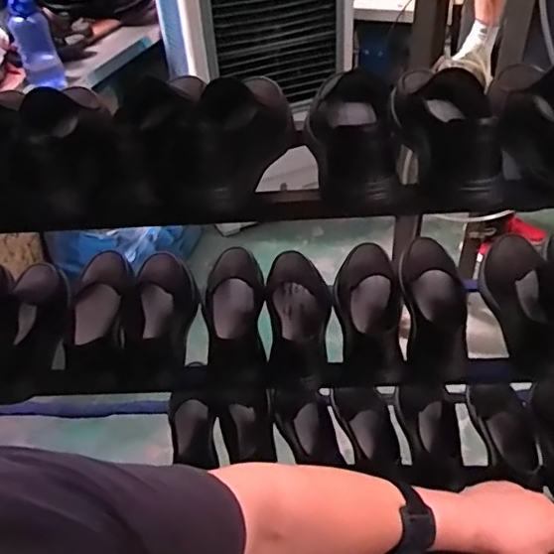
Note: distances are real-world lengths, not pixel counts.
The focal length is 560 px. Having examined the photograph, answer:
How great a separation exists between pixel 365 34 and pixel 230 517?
211.3 cm

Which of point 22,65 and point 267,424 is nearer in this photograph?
point 267,424

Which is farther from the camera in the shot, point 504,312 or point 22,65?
point 22,65

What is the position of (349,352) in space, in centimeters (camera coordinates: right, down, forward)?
(10.5, 10.9, 80.4)

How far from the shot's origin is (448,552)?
51.0cm

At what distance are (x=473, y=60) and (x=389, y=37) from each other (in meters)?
0.780

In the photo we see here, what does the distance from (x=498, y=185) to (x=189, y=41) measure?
1.492 m

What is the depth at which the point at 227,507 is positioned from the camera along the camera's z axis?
0.362m

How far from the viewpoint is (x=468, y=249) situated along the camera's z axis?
4.785 ft

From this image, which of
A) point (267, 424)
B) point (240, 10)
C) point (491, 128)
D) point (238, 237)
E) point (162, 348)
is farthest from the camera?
point (238, 237)

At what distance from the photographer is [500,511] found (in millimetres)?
533

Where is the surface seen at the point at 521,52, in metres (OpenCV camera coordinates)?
(0.531, -0.488, 1.212)

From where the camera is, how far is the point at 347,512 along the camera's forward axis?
0.456 meters

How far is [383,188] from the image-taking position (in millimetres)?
571

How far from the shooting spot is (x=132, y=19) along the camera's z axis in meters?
2.076

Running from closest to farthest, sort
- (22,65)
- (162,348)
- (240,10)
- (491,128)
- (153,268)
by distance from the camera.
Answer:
(491,128), (162,348), (153,268), (22,65), (240,10)

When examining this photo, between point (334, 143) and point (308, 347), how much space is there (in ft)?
0.973

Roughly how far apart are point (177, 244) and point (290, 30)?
838 mm

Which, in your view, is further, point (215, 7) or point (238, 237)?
point (238, 237)

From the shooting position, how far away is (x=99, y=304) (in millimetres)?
946

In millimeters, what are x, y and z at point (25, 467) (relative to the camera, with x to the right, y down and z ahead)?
(-112, 84, 248)

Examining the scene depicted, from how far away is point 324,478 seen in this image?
0.473 m

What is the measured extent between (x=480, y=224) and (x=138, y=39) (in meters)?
1.346
